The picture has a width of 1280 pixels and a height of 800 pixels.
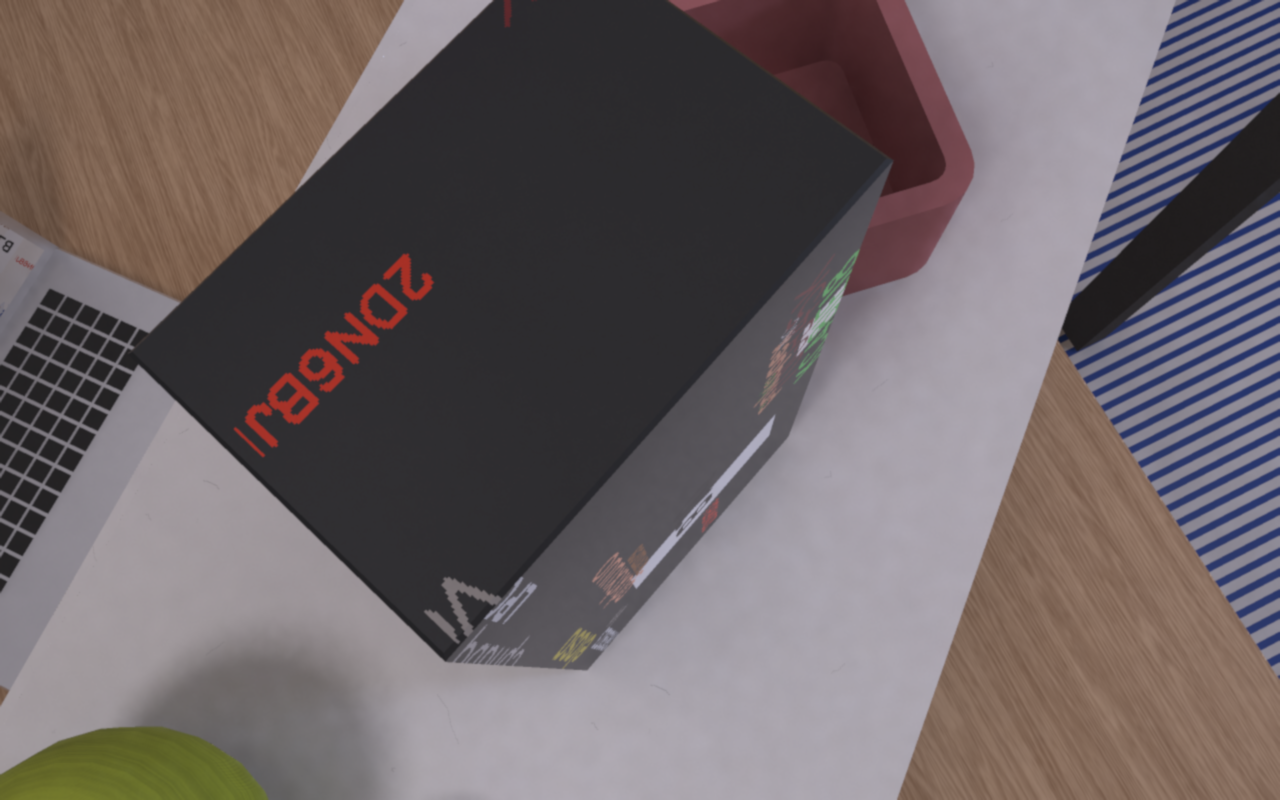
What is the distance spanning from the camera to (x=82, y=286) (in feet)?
2.83

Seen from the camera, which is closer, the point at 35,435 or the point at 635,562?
the point at 635,562

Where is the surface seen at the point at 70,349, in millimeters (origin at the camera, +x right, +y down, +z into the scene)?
(-489, -43, 845)

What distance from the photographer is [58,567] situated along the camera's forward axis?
0.80m

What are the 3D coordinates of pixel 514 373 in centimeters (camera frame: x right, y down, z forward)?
(-1.8, -0.4, 13.7)

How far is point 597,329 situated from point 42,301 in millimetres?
889

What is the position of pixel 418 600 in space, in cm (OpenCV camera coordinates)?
(-2.9, 2.6, 13.0)

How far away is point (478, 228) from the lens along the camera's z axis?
5.66 inches

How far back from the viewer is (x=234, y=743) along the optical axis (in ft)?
0.96

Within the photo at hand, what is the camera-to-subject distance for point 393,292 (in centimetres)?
14.2

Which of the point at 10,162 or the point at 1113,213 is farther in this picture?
the point at 1113,213

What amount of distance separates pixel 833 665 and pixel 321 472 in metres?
0.20

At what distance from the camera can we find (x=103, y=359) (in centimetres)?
84.2

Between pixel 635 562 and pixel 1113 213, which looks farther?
pixel 1113 213

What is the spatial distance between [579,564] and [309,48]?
2.958ft

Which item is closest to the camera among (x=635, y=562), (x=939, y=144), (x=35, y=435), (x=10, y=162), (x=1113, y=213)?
(x=635, y=562)

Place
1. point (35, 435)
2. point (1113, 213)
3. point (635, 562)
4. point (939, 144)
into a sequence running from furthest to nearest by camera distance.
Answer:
point (1113, 213) → point (35, 435) → point (939, 144) → point (635, 562)

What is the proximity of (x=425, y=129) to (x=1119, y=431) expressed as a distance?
174.8 cm

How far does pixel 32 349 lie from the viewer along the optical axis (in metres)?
0.85

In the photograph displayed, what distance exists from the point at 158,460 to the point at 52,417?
2.008 ft

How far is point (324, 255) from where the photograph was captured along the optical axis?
14.4 centimetres

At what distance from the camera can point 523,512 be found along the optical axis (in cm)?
13.2
